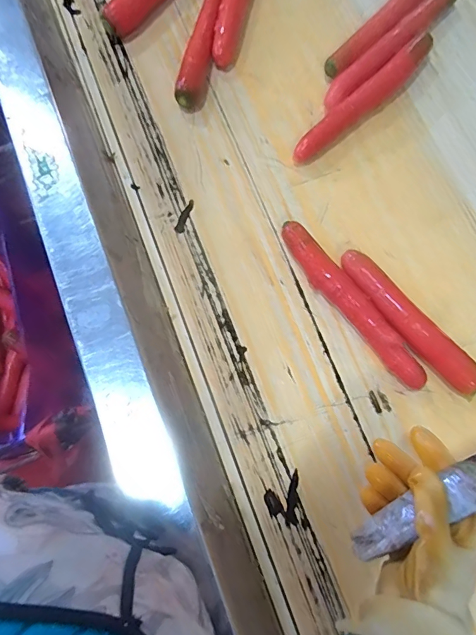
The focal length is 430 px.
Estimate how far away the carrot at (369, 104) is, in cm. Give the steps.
Edge pixels: (294, 162), (432, 42)
Physical size ≈ 24.1 cm
Size in the image = sqrt((432 - 294)^2 + (162 - 42)^2) = 183 px
Distance = focal length * physical size / size in the image = 430 * 24.1 / 183 = 56.6 cm
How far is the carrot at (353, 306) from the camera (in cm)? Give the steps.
Edge pixels: (282, 227), (425, 385)
Physical size ≈ 24.8 cm
Size in the image = sqrt((425 - 282)^2 + (385 - 227)^2) = 213 px
Distance = focal length * physical size / size in the image = 430 * 24.8 / 213 = 50.1 cm
